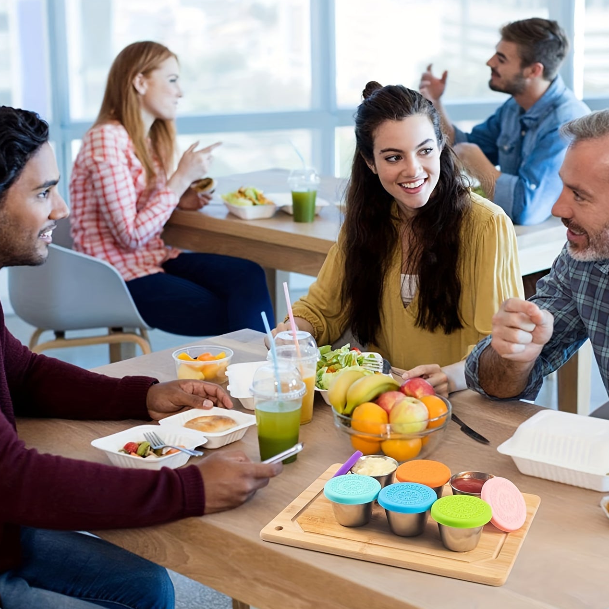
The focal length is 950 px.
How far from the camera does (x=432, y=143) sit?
2.18 metres

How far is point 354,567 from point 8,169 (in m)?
0.84

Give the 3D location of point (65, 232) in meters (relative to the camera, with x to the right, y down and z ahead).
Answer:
(-0.85, -0.26, 3.40)

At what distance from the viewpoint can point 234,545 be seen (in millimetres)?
1277

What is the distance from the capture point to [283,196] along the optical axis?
3468 mm

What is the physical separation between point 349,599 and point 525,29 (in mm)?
3022

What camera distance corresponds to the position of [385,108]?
2187mm

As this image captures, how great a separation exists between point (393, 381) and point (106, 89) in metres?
2.27

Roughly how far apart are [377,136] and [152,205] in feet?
4.26

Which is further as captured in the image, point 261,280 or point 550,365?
point 261,280

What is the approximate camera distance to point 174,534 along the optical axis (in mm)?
1342

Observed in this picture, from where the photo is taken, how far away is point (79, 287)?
3094 mm

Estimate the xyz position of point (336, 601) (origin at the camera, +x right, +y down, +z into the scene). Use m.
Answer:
(0.04, 0.36, 1.17)

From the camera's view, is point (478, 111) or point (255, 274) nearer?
point (255, 274)

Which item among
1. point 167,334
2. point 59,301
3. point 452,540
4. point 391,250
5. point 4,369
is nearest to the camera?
point 452,540

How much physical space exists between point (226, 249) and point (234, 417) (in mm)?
1906

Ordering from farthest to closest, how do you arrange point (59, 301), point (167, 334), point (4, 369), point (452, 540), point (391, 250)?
point (167, 334)
point (59, 301)
point (391, 250)
point (4, 369)
point (452, 540)

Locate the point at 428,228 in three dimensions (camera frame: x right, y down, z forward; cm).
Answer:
(28, -17, 216)

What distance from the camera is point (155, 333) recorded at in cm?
470

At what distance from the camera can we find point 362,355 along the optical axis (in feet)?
5.81

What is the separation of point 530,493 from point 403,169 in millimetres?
982

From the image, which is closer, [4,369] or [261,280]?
[4,369]

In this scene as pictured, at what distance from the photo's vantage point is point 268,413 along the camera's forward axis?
4.73ft
